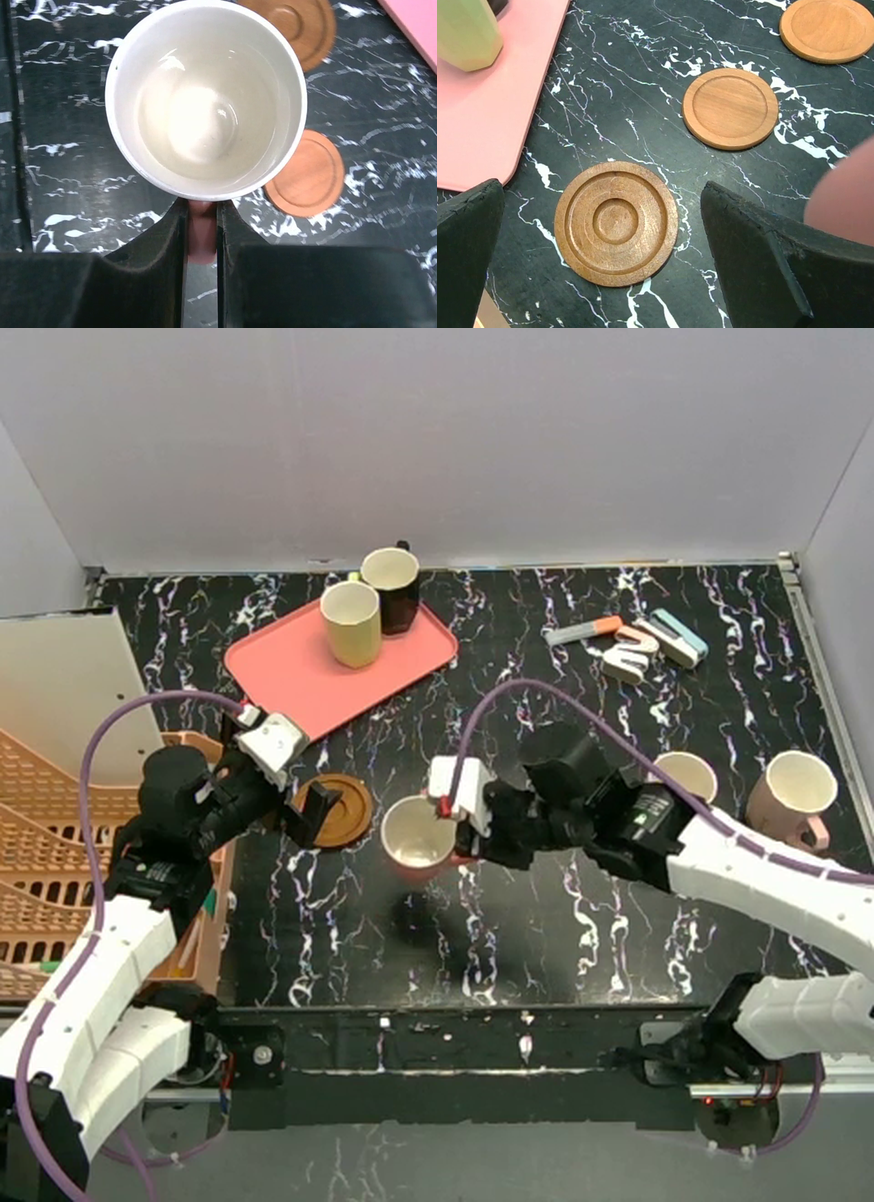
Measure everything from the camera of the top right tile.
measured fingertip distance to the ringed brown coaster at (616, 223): 15 cm
